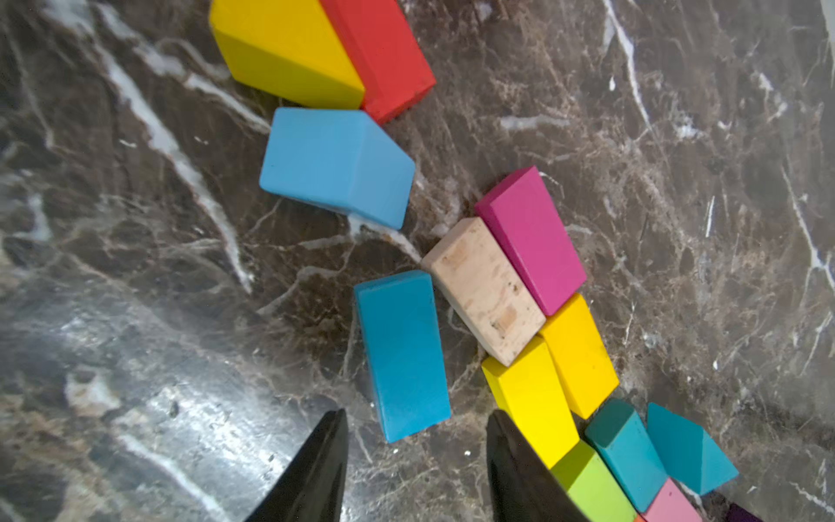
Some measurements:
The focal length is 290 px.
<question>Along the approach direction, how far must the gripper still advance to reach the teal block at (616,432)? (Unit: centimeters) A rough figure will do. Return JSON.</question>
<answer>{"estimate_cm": 4}</answer>
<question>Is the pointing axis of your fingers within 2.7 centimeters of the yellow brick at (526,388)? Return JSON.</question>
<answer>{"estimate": false}</answer>
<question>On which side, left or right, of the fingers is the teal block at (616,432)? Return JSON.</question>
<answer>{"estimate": "right"}</answer>
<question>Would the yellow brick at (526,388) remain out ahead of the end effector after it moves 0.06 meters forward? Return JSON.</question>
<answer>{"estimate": false}</answer>
